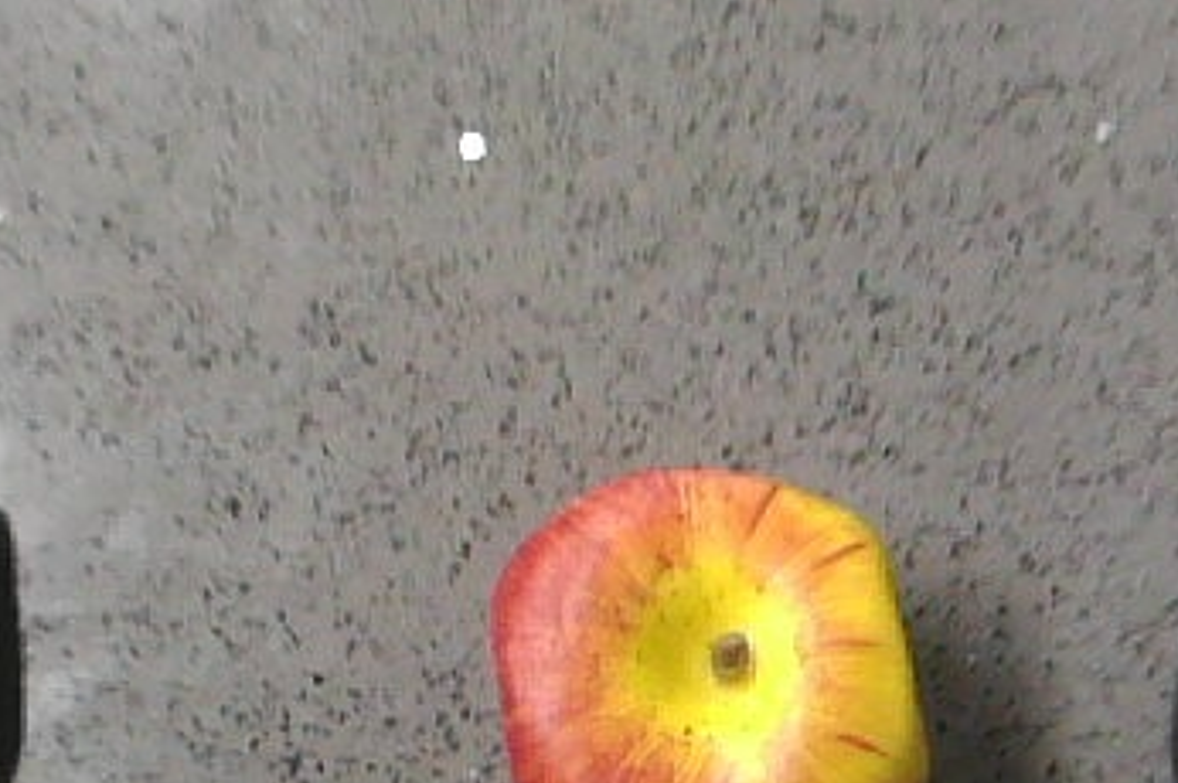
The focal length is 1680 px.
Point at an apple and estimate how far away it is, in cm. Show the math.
Position in the image: (699, 641)
Edges: (505, 738), (909, 657)
Span in the image = sqrt((909 - 505)**2 + (738 - 657)**2) = 412 px
Real span ~ 5.9 cm
Depth = focal length * real span / span in the image = 1680 * 5.9 / 412 = 24.1 cm
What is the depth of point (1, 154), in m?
0.356
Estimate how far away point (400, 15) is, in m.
0.375
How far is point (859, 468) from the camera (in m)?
0.324
